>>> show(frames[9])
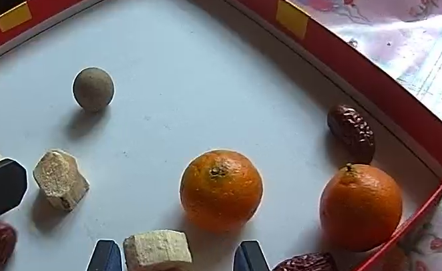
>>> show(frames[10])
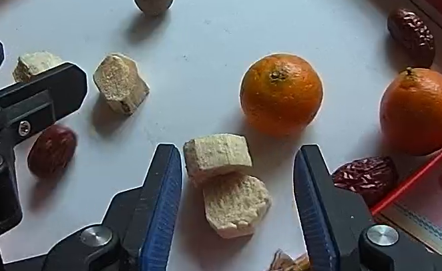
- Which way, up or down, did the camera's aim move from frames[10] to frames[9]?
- up
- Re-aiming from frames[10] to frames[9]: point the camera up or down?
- up
